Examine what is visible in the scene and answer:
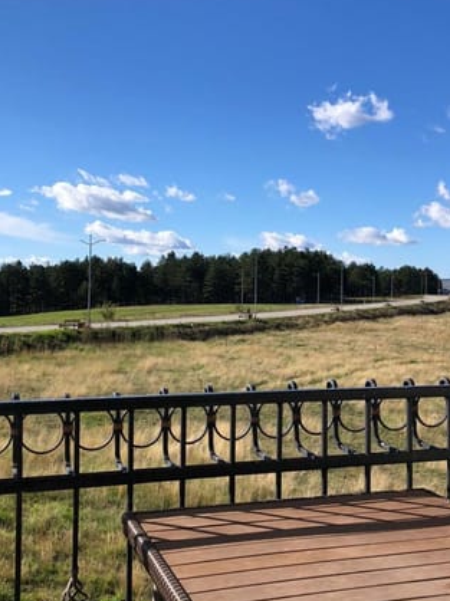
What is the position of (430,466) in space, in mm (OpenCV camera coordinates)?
(3136, 2531, 9300)

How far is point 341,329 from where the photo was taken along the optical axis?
39662 millimetres

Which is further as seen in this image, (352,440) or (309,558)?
(352,440)

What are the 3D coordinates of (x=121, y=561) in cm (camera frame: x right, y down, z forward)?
(-85, 215, 517)

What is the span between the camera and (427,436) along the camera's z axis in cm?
1168

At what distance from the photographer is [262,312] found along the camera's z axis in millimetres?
53050

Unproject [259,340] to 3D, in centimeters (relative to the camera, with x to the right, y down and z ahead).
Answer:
(190, 216, 3340)

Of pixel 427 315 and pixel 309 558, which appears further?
pixel 427 315

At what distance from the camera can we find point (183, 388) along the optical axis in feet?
59.3

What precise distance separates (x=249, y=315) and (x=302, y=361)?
20549mm

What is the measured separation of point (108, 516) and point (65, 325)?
29634 mm

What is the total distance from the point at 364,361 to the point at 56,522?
18662mm

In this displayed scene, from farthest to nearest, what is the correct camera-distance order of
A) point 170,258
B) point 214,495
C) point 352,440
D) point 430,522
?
point 170,258 > point 352,440 > point 214,495 > point 430,522

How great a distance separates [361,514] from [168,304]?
7242 centimetres

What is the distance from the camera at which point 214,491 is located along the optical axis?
7010mm

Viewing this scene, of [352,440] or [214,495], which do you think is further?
[352,440]

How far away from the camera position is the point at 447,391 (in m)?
2.28

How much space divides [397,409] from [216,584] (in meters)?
12.1

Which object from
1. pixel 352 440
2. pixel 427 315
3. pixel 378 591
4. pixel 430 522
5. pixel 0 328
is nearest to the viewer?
pixel 378 591

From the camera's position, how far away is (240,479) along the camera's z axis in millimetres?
7388

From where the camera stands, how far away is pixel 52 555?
17.8 ft

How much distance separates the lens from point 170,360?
81.4 ft

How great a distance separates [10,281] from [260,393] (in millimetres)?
65466
